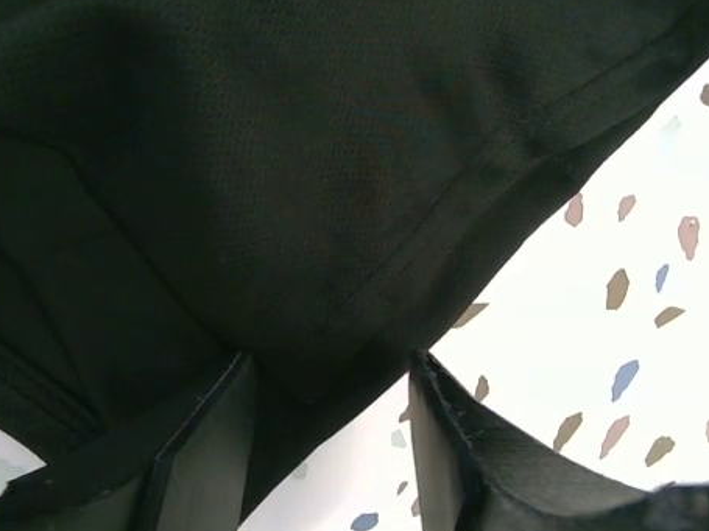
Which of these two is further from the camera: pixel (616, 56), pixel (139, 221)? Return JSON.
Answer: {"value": "pixel (616, 56)"}
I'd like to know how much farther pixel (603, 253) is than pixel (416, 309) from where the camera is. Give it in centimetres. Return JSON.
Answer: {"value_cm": 4.5}
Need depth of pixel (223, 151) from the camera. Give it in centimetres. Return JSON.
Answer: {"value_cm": 11.6}
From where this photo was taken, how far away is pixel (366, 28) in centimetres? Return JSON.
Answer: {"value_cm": 12.5}
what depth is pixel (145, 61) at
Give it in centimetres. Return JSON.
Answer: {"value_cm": 10.7}
